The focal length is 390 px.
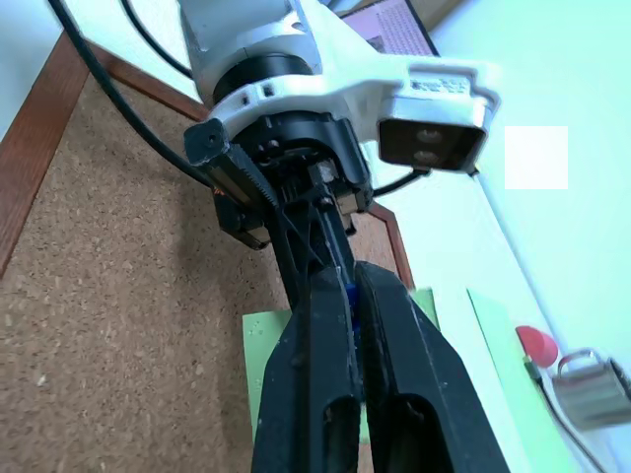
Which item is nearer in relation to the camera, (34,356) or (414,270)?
(34,356)

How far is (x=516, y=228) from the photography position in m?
0.663

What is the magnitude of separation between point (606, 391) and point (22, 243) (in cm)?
54.5

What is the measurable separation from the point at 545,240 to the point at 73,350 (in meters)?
0.672

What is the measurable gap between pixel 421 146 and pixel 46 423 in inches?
6.44

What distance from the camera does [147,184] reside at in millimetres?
195

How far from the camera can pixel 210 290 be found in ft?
0.617

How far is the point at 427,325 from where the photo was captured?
2.81 inches

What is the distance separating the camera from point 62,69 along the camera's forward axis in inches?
7.76

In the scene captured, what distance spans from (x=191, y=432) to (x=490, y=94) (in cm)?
17.1

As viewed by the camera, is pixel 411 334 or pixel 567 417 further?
pixel 567 417

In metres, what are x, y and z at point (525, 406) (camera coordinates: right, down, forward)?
(0.218, 0.172, 0.393)

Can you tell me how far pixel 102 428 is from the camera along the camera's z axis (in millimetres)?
131

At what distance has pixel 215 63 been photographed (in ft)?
0.533

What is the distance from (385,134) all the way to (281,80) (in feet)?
0.149

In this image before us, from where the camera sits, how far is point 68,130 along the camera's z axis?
18.0 cm

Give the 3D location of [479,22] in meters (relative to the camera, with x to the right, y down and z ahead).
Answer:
(0.365, -0.469, 0.836)

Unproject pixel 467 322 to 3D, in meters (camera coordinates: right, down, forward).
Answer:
(0.160, 0.088, 0.399)

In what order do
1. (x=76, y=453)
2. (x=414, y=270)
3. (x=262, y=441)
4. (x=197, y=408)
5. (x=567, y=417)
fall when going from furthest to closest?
(x=567, y=417) > (x=414, y=270) > (x=197, y=408) > (x=76, y=453) > (x=262, y=441)

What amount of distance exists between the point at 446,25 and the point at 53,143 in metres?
0.945

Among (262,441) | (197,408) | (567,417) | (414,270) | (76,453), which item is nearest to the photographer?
(262,441)

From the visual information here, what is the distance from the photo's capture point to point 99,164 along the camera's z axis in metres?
0.183

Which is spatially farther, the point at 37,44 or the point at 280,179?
the point at 37,44
